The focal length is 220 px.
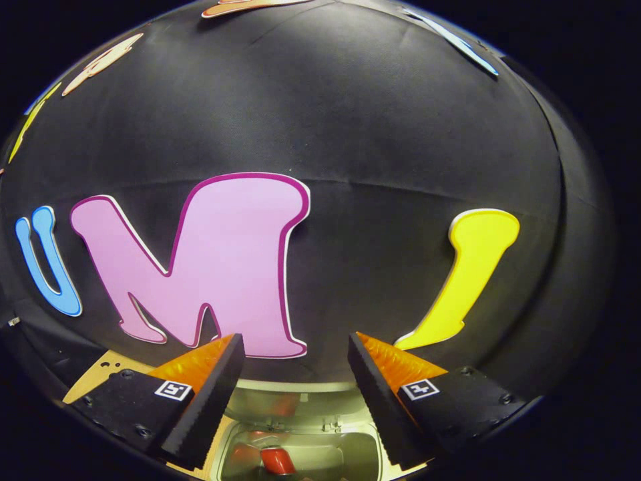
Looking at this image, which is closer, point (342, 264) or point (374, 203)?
point (374, 203)

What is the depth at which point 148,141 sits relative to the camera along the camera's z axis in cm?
15.0

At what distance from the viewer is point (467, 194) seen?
0.694 ft

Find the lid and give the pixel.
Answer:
[295,401]

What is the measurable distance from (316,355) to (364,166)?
311 millimetres

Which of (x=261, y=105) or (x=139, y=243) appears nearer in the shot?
(x=261, y=105)

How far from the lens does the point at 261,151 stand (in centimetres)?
17.8

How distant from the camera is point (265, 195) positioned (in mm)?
192

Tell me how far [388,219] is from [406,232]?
0.03m

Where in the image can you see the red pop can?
(276, 461)

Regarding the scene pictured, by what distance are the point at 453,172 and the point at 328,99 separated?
160 mm

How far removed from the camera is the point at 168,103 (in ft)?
0.45

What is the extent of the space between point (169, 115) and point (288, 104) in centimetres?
12.8

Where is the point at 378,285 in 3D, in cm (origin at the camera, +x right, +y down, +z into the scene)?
(7.2, 6.1, 25.1)

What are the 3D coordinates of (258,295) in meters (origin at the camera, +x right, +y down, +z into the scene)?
(-0.071, 0.073, 0.234)

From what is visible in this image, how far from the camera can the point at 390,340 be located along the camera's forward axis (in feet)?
1.00

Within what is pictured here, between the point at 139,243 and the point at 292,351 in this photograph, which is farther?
the point at 292,351

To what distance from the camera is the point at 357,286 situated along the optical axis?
24.8 cm

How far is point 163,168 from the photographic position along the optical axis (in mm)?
166
